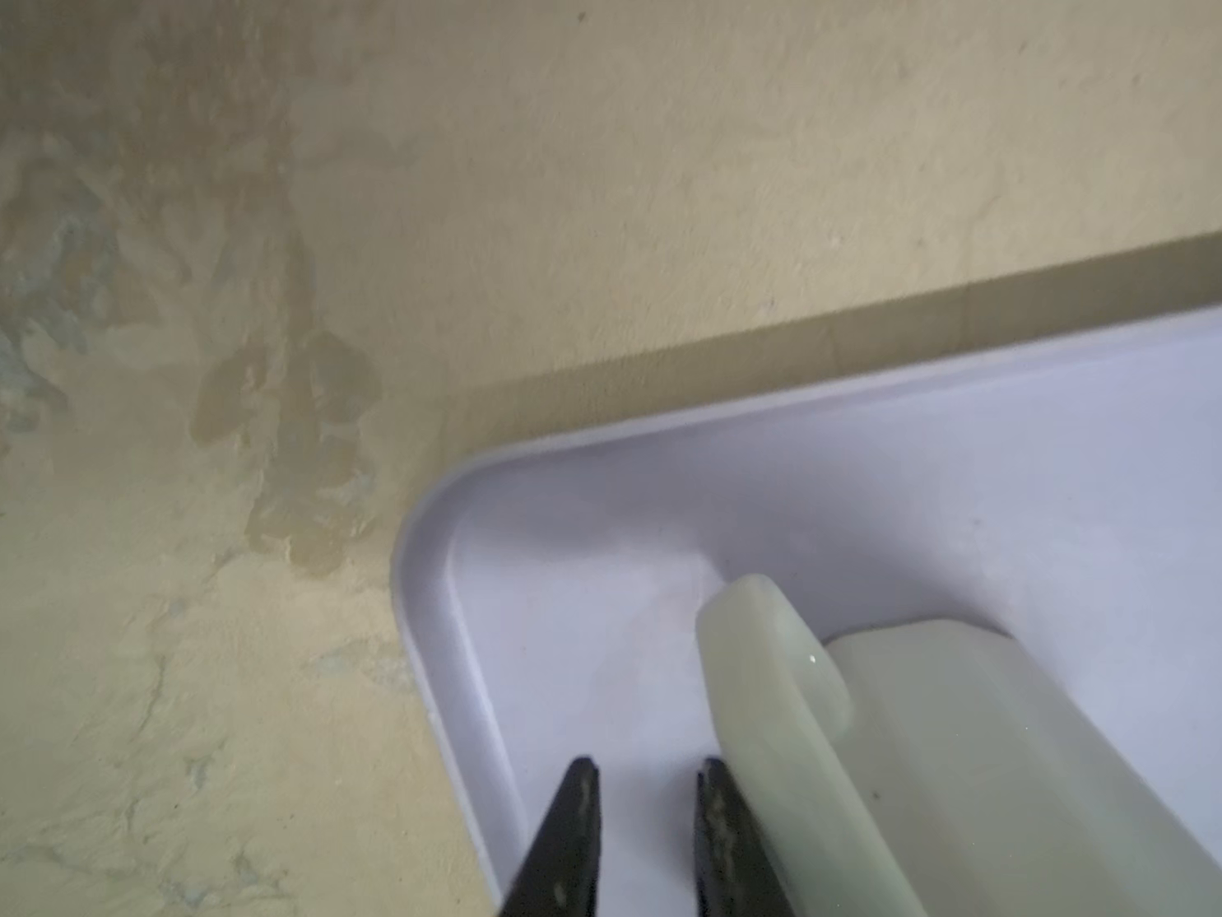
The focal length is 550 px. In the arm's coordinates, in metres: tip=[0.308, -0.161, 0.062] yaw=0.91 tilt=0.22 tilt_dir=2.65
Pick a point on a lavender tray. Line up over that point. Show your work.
Lavender tray: at (1092, 470)
Where the gripper would land: (665, 646)
Offset right in the picture ≈ 0.095 m
Offset up in the picture ≈ 0.044 m
Picture right, in the arm's axes = (cos(yaw), sin(yaw)) = (cos(0.91), sin(0.91)) = (0.614, 0.790)
Picture up, in the arm's axes = (-sin(yaw), cos(yaw)) = (-0.790, 0.614)
Move = offset right · picture right + offset up · picture up = 0.095 · (0.614, 0.790) + 0.044 · (-0.790, 0.614) = (0.024, 0.102) m
Target = tip + move = (0.308, -0.161) + (0.024, 0.102) = (0.332, -0.059) m
Length of the move = √(0.024² + 0.102²) = 0.105 m
Lined up before the move (within 0.02 m)? 0.105 ≥ 0.02, so no
